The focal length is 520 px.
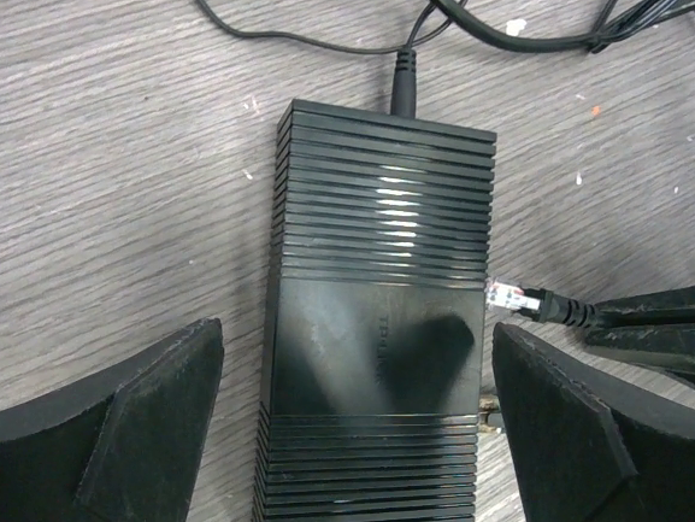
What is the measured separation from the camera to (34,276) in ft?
0.498

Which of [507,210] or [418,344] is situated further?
[507,210]

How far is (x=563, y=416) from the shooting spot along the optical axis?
0.096 meters

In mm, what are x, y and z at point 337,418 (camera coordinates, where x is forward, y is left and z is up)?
(147, 3, -45)

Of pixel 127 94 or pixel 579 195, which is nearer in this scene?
pixel 127 94

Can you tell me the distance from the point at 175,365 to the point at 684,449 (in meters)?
0.096

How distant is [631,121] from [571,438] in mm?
166

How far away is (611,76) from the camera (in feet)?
0.681

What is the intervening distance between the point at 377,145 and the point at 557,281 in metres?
0.094

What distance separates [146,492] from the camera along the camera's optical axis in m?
0.099

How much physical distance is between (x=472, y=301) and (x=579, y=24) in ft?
0.419

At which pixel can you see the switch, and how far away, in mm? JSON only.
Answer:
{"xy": [378, 344], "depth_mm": 151}

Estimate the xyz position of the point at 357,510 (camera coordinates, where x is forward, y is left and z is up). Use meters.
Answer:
(0.147, -0.003, -0.072)

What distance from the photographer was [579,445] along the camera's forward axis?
89 mm

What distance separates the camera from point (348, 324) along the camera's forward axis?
149 mm

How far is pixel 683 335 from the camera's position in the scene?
0.157m

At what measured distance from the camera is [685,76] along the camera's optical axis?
0.218 meters

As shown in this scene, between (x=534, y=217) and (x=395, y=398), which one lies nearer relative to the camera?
(x=395, y=398)
